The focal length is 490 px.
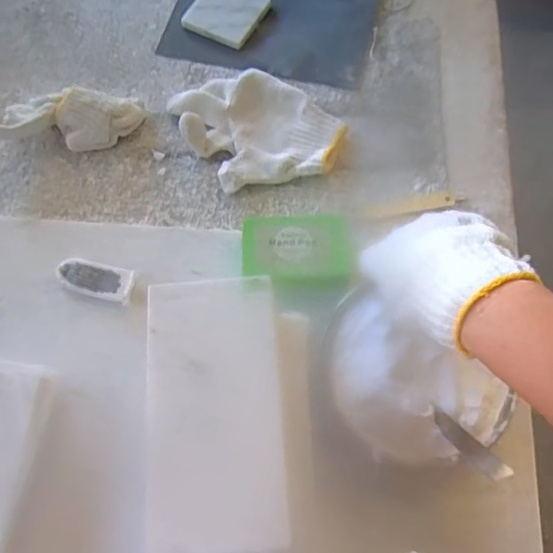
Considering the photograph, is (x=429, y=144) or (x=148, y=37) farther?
(x=148, y=37)

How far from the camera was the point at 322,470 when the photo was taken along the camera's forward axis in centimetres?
34.5

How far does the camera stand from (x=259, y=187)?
490 millimetres

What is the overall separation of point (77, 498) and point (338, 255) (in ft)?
0.95

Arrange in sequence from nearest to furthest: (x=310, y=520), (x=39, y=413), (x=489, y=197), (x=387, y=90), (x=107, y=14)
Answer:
1. (x=310, y=520)
2. (x=39, y=413)
3. (x=489, y=197)
4. (x=387, y=90)
5. (x=107, y=14)

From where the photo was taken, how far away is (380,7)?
0.57 metres

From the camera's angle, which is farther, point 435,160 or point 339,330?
point 435,160

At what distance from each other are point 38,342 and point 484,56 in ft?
1.77

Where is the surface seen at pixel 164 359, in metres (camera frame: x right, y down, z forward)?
(-0.066, 0.049, 0.287)

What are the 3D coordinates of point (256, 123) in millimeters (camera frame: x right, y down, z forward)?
(-20, -156, 504)

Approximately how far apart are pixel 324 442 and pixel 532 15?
1652 mm

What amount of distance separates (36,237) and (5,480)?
8.82 inches

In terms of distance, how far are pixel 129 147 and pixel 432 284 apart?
361mm

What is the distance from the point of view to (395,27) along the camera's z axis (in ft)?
1.84

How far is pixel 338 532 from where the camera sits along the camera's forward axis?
328mm

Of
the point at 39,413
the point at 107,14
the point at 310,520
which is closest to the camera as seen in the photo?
the point at 310,520

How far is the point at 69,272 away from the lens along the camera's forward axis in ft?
1.46

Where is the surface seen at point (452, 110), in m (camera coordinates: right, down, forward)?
(0.188, -0.176, 0.520)

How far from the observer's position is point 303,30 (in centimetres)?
55.8

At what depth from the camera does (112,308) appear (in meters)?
0.43

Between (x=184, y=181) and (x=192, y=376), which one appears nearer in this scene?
(x=192, y=376)

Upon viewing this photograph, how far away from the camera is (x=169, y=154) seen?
508mm

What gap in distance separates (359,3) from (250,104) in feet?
0.62
